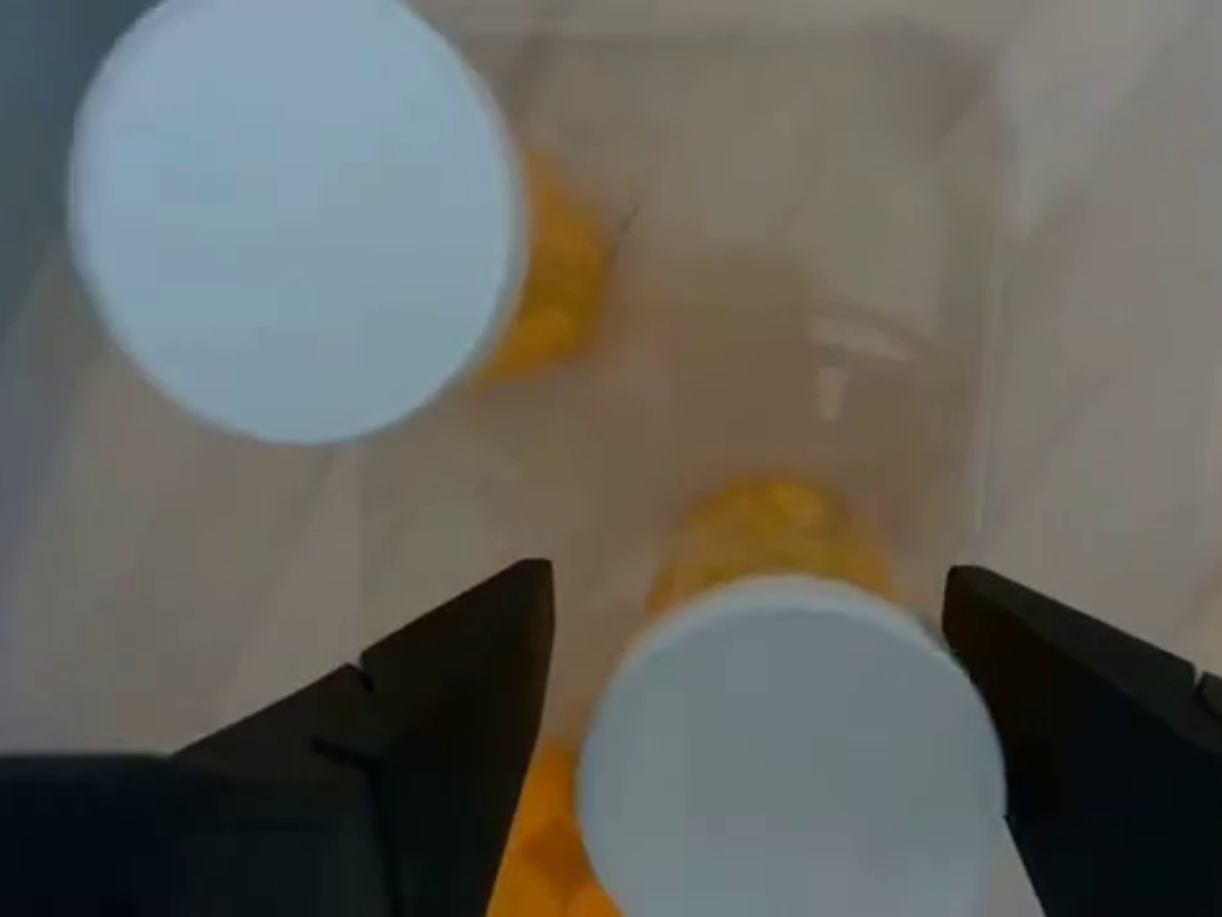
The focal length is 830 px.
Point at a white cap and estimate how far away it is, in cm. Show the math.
Pixel: (296, 205)
Edge pixels: (70, 221), (525, 221)
Size in the image = 525 - 70 = 455 px
Actual size ≈ 4.4 cm
Distance = focal length × actual size / size in the image = 830 × 4.4 / 455 = 8.0 cm
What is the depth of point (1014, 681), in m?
0.089
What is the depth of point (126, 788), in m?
0.036
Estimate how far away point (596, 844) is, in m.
0.077
